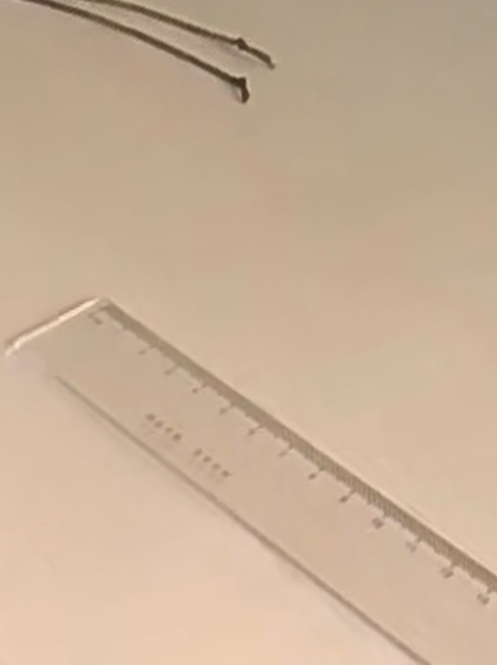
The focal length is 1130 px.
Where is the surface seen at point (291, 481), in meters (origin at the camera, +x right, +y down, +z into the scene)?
(0.010, 0.035, 0.264)

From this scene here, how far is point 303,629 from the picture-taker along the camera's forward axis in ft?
0.76

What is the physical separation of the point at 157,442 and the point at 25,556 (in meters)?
0.04

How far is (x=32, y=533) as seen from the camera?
0.24 m

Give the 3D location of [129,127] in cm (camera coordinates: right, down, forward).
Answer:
(-4.7, -8.1, 45.6)

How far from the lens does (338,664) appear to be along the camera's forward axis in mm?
225

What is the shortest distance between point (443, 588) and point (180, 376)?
0.280 feet

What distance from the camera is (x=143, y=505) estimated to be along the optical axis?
252 mm

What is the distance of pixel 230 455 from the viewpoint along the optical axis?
26.8cm

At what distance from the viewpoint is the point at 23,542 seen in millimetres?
242

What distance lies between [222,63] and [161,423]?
186mm

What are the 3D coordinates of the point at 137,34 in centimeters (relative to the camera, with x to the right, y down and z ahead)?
(-4.1, -10.9, 42.6)

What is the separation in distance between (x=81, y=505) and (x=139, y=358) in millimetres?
53

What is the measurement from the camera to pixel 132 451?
0.867ft

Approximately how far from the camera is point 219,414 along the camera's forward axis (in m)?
0.28

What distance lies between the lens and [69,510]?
0.818ft
